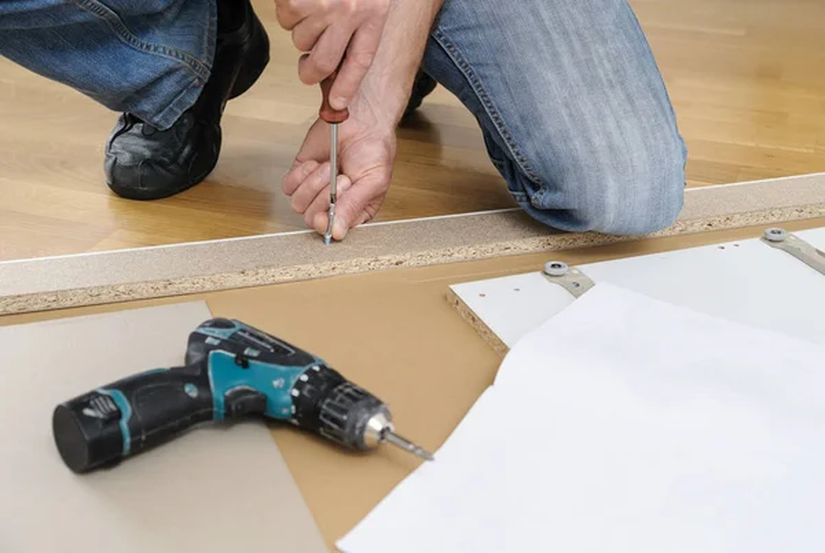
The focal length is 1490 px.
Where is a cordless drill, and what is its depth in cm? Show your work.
Pixel: (220, 395)
Edge pixels: (52, 414), (380, 400)
Size in pixels = √((380 − 52)² + (414 − 400)²) = 328 px
True size ≈ 25.6 cm
Depth = focal length × true size ÷ size in pixels = 1490 × 25.6 ÷ 328 = 116.3 cm
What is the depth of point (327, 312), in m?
1.38
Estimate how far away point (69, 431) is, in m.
1.13
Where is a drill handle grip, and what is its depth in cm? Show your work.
Pixel: (131, 416)
Edge pixels: (57, 445), (209, 385)
Size in pixels = √((209 − 57)² + (445 − 385)²) = 163 px
True size ≈ 12.5 cm
Depth = focal length × true size ÷ size in pixels = 1490 × 12.5 ÷ 163 = 114.3 cm
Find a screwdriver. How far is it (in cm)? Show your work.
Pixel: (333, 124)
Edge pixels: (330, 242), (332, 73)
Size in pixels = √((332 − 330)² + (242 − 73)²) = 169 px
True size ≈ 15.7 cm
Depth = focal length × true size ÷ size in pixels = 1490 × 15.7 ÷ 169 = 138.4 cm
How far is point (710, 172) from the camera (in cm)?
173.2
